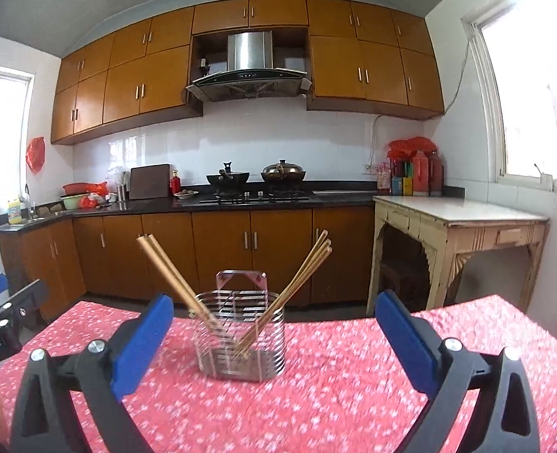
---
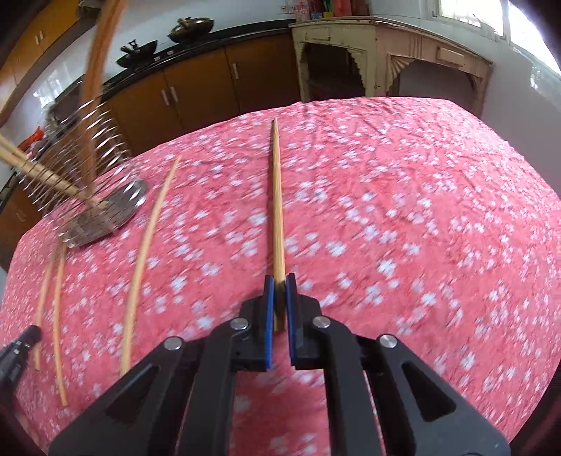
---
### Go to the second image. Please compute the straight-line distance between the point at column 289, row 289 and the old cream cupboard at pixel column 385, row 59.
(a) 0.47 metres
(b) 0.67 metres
(b)

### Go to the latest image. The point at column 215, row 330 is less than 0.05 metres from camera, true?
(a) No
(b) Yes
(a)

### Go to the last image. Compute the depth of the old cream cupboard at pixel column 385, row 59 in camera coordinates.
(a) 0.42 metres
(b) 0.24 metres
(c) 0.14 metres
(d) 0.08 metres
(a)

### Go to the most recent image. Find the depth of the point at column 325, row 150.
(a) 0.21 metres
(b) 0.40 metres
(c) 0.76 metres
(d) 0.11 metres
(a)

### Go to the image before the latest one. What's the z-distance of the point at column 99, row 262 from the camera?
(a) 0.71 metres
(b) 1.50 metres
(b)

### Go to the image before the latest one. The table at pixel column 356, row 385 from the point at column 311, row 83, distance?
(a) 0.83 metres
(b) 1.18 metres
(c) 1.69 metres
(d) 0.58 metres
(c)

